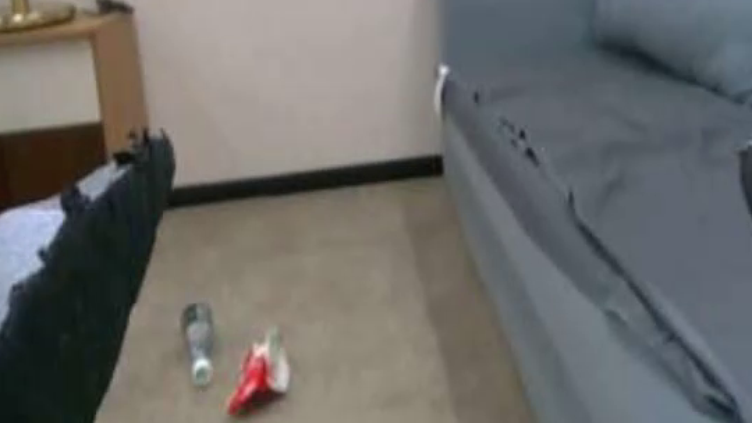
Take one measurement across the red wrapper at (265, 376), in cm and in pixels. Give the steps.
Real size ≈ 8.3 cm
Edges: (241, 368), (288, 385)
Size in the image = √((288 - 241)² + (385 - 368)²) = 50 px
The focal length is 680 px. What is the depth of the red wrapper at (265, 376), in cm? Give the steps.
Distance = focal length × real size / size in the image = 680 × 8.3 / 50 = 112.9 cm
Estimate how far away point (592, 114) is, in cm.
114.1
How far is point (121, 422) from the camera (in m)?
1.130
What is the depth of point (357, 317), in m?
1.362
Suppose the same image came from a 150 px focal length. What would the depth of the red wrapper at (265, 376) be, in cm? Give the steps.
Distance = focal length × real size / size in the image = 150 × 8.3 / 50 = 24.9 cm
